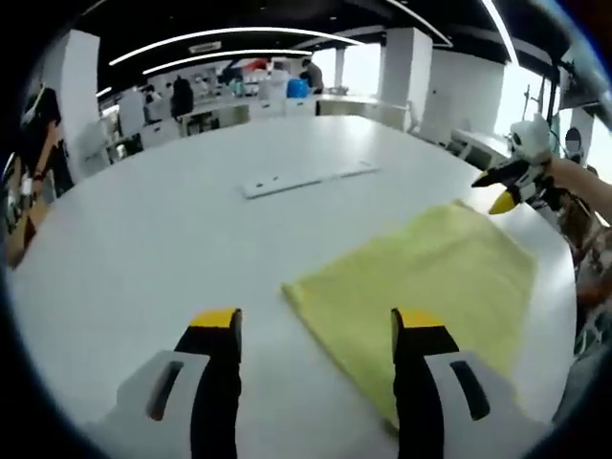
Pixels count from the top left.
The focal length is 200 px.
I need to know if the big white worktop seen at (x=172, y=239) is closer than 40 cm to the camera. (yes/no) Yes
Guess how far the long white strip seen at (x=306, y=176) is from the lens. Answer in cm. A rough figure will do. 37
which one is more distant the spot at pixel (x=436, y=185) or the yellow garment seen at (x=429, y=282) spot at pixel (x=436, y=185)
What distance separates the spot at pixel (x=424, y=256) from the camera? Answer in cm. A rough figure will do. 22
What depth does the camera see the spot at pixel (x=295, y=265) at? Answer in cm. A rough figure will do. 21
